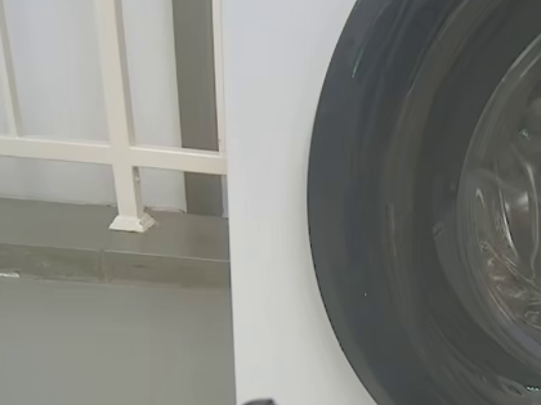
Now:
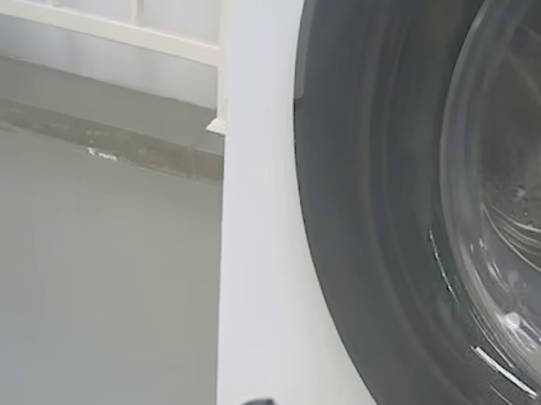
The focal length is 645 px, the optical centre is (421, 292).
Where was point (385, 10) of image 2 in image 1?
[394, 122]
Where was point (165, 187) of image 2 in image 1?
[81, 297]
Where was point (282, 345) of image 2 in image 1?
out of view
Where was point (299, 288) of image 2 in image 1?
[320, 392]
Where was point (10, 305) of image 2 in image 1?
out of view
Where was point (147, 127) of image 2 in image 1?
[48, 238]
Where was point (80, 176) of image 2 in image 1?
out of view
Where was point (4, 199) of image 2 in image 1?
out of view
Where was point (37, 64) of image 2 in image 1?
out of view
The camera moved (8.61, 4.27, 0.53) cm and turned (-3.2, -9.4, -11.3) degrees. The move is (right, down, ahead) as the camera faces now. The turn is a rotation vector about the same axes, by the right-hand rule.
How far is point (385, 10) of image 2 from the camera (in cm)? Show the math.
Same point in image 1: (394, 122)
Lens distortion: small
Without the rotation = (394, 122) rotated by (3.2, 9.4, 11.3) degrees = (539, 89)
Shift in x = 539 − 385 = 154 px
Pixels from centre = 539 − 421 = 118 px
Depth = (focal length × move right − pixels from centre × move ahead) ÷ shift = (645 × 8.61 − 118 × 0.53) ÷ 154 = (5553.45 − 62.54) ÷ 154 = 5490.91 ÷ 154 = 35.7 cm
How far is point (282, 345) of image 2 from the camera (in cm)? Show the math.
Same point in image 1: out of view, so can't triangulate
Depth by eye ≈ 52.2 cm
